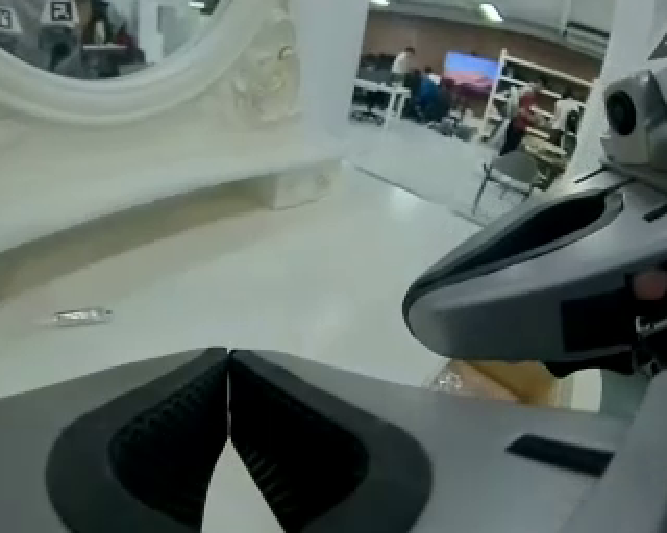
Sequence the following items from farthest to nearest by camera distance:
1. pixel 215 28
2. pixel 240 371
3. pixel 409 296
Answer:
pixel 215 28 → pixel 409 296 → pixel 240 371

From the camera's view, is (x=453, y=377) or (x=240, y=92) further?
(x=453, y=377)

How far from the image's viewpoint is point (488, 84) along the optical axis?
4.678m

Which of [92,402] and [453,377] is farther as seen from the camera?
[453,377]

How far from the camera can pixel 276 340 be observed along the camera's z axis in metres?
0.303

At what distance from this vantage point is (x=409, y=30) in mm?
4608

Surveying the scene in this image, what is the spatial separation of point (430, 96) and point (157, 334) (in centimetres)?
587.9

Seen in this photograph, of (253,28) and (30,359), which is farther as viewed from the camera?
(253,28)

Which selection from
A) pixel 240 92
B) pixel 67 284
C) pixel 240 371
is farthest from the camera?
pixel 240 92

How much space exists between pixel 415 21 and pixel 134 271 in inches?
239.96

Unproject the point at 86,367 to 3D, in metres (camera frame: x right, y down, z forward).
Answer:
(-0.196, 0.098, 0.212)

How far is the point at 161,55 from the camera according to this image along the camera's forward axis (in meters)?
0.302

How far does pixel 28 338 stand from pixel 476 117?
5989 mm

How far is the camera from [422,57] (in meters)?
4.774

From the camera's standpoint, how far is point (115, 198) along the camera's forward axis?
0.825 ft

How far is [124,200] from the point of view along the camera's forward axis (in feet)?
0.841

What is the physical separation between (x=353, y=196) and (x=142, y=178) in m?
0.385

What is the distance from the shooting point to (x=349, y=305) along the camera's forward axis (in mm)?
369

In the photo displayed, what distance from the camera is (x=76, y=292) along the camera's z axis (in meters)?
0.256

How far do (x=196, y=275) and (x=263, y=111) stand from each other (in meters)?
0.312

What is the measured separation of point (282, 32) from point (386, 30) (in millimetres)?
5719

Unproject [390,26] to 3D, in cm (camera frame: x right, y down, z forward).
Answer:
(127.2, -400.7, 462.9)

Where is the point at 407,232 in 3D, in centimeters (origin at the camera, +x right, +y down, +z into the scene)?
(12.1, -5.3, 53.0)
